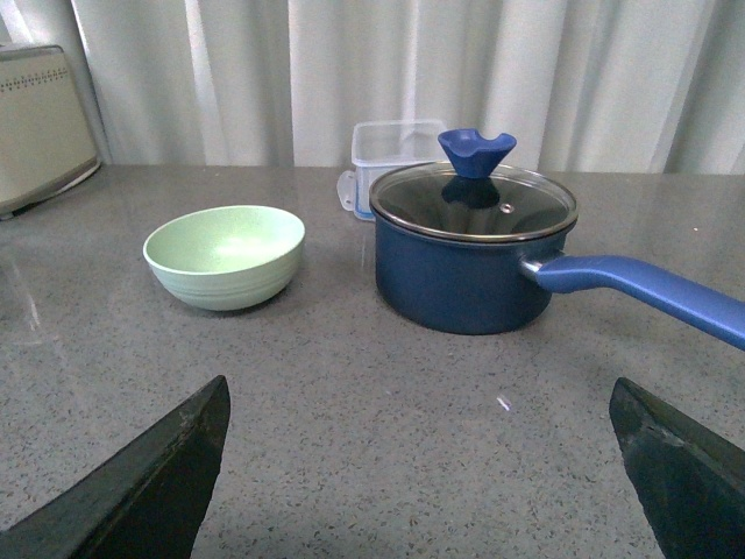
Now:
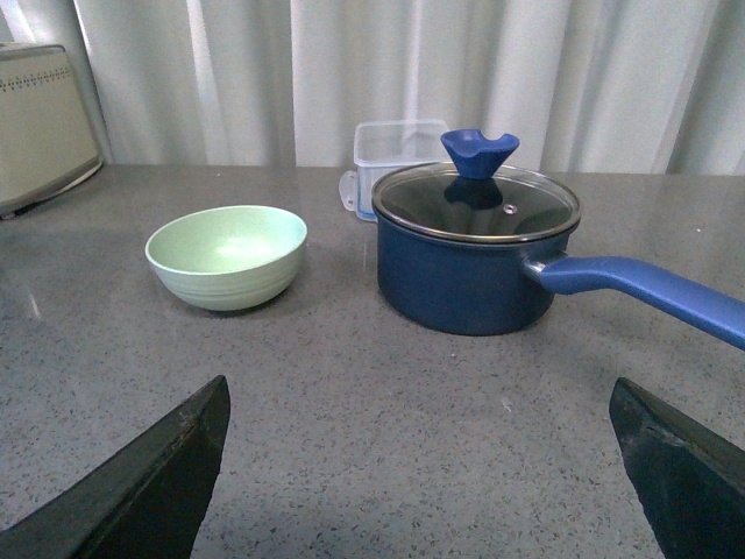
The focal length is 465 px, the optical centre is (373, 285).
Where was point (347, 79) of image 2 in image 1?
[345, 79]
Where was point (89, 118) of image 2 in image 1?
[87, 118]
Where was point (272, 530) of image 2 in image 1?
[270, 529]
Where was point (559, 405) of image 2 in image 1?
[556, 404]
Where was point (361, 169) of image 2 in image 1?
[359, 169]
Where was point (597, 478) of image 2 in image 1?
[594, 475]
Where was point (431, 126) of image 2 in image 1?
[429, 126]
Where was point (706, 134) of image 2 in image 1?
[703, 133]
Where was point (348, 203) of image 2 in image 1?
[346, 202]
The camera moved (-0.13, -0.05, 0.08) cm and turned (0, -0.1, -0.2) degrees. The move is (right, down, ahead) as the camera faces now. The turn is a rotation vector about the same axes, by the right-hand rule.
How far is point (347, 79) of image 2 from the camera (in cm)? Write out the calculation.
Same point in image 1: (345, 79)
Lens distortion: small
Corrected for the turn = (345, 79) rotated by (0, 0.1, 0.2) degrees = (347, 79)
Parallax in x = 347 - 347 = 0 px, too small to triangulate
Estimated depth ≈ 69.3 cm
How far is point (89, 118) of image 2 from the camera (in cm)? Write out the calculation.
Same point in image 1: (87, 118)
Lens distortion: small
Corrected for the turn = (87, 118) rotated by (0, 0.1, 0.2) degrees = (89, 117)
Parallax in y = 117 - 118 = -1 px, too small to triangulate
Estimated depth ≈ 71.3 cm
